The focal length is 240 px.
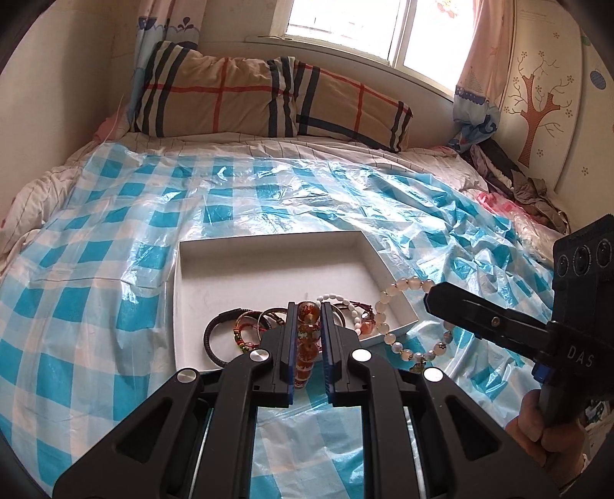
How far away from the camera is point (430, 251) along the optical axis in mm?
427

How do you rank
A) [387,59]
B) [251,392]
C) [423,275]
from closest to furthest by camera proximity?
1. [251,392]
2. [423,275]
3. [387,59]

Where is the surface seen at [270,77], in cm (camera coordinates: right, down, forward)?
(-12.9, -64.6, 71.1)

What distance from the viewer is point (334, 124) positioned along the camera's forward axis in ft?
2.828

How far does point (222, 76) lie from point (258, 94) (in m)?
0.159

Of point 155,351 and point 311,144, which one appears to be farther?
point 311,144

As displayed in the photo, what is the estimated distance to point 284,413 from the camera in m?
0.193

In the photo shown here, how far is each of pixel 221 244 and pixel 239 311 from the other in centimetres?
10.5

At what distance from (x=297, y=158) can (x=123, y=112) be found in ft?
2.361

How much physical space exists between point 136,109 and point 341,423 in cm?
105.5

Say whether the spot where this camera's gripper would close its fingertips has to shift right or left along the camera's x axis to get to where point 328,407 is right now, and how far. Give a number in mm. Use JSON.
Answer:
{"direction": "right", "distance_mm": 24}

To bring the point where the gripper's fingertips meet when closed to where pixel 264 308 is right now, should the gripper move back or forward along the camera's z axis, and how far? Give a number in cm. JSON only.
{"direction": "forward", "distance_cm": 15.7}

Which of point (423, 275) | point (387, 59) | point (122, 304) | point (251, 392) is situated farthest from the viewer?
point (387, 59)

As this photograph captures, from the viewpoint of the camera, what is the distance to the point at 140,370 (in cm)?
18.3

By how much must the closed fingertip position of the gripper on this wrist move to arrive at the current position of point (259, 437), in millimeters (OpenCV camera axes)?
(-42, 142, 38)

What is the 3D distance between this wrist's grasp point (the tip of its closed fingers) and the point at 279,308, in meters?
0.152

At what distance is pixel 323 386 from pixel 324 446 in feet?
0.232

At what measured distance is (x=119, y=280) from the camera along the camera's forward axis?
0.245 meters

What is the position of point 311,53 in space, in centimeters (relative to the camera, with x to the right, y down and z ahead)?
(2.7, -86.3, 77.5)

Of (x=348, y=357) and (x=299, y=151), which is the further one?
(x=299, y=151)

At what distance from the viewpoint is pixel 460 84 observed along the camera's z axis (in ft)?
2.774

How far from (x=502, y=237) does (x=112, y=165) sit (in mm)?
1094

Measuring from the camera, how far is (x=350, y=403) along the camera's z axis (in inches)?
2.59

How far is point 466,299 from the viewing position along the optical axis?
99mm

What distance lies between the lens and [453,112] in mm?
1029

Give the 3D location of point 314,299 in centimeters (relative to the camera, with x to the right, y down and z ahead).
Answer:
(1.2, 6.7, 31.4)

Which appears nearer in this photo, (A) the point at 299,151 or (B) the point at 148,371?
(B) the point at 148,371
